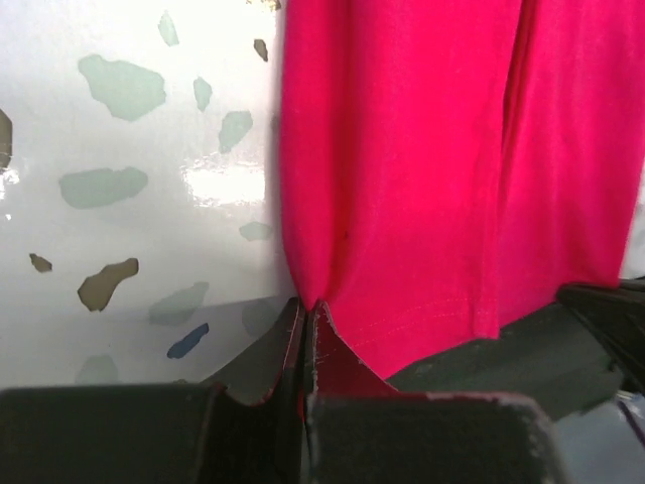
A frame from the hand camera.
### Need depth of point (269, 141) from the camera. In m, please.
0.125 meters

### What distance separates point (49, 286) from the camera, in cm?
10.6 centimeters

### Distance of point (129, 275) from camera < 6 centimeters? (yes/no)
no

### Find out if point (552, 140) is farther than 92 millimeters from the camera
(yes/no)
yes

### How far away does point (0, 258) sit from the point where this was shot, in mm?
99 millimeters

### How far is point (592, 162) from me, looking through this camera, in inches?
8.0 inches

